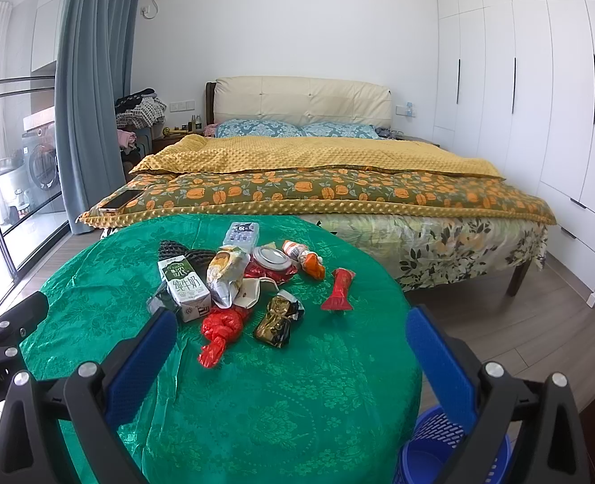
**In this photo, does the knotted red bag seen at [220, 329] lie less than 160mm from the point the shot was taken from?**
no

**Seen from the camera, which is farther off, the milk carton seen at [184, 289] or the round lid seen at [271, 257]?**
Farther: the round lid

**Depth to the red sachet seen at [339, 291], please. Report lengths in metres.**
Estimated at 0.381m.

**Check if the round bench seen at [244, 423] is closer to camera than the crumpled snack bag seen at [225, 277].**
yes

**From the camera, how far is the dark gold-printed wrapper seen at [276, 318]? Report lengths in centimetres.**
That's 35.7cm.

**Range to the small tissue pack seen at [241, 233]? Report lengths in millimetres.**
Depth: 540mm.

